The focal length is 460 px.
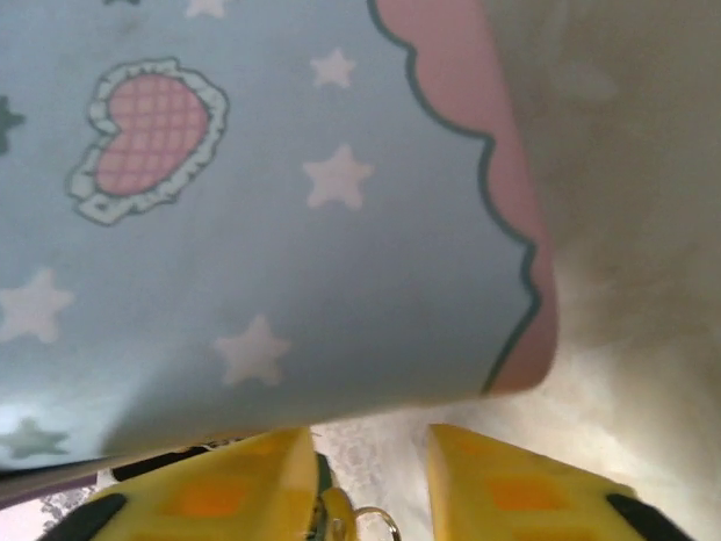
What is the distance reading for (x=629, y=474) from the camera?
0.324 ft

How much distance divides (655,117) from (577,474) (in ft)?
0.200

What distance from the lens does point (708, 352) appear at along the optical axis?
0.077 m

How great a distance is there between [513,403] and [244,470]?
0.093m

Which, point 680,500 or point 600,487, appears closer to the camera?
point 600,487

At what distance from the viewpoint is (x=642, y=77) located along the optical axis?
0.259 feet

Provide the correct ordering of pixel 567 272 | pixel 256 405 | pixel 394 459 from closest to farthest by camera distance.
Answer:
1. pixel 256 405
2. pixel 567 272
3. pixel 394 459

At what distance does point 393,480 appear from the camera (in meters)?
0.290

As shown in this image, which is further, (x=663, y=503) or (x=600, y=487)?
(x=663, y=503)

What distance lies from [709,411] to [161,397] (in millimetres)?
89

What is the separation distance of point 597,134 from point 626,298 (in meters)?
0.034

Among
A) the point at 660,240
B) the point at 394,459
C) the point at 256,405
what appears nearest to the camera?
the point at 256,405

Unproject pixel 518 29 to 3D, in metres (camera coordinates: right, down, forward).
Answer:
(0.037, -0.056, 0.106)

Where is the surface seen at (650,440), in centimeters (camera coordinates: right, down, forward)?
(5.9, 3.5, 9.2)

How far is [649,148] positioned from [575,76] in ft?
0.077

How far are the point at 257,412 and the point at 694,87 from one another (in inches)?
3.26

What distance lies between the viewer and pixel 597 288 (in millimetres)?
98

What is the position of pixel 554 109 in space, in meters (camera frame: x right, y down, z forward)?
(0.043, -0.036, 0.100)

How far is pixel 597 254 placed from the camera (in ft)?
0.316

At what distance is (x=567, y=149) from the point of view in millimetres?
99

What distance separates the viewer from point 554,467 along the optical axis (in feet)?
0.232

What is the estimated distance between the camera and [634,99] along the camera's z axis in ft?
0.267
